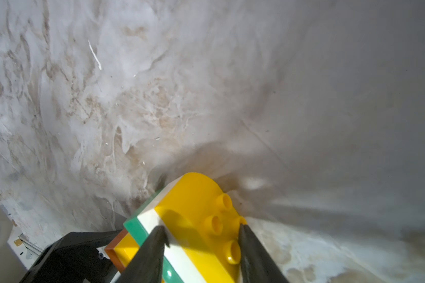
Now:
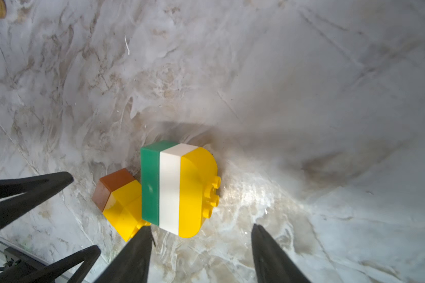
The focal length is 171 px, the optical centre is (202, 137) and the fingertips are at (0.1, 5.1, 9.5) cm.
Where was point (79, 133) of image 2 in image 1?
[73, 167]
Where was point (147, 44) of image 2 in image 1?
[121, 51]
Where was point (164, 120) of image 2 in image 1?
[167, 157]
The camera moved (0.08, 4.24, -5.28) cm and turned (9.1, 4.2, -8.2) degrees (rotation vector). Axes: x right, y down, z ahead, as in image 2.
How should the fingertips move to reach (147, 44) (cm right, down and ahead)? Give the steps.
In image 1: (121, 51)
Lens distortion: small, but non-square pixels can throw off triangulation
Depth by eye ≈ 16.1 cm
Right of the camera ≈ -5.2 cm
Down from the camera ≈ -8.2 cm
From the fingertips = (right, down, depth) − fingertips = (-5.2, -8.2, 16.1) − (0.1, 5.1, 9.5) = (-5.3, -13.3, 6.6) cm
Is that point where the fingertips would close? no
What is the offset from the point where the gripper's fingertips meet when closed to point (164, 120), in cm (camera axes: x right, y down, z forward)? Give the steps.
In image 1: (167, 157)
Lens distortion: small
With the camera's turn undone = (167, 157) rotated by (-9.1, -4.2, 8.2) degrees = (148, 179)
Shift in y = 179 − 120 = 59 px
Pixels from centre = 179 − 137 = 42 px
Depth = (focal length × move down − pixels from centre × move ahead) ÷ shift = (171 × 4.24 − 42 × (-5.28)) ÷ 59 = (725.04 − (-221.76)) ÷ 59 = 946.8 ÷ 59 = 16.0 cm
Right of the camera ≈ -3.5 cm
Down from the camera ≈ -1.4 cm
From the fingertips = (right, down, depth) − fingertips = (-3.5, -1.4, 16.0) − (0.1, 5.1, 9.5) = (-3.6, -6.5, 6.5) cm
Is that point where the fingertips would close? no
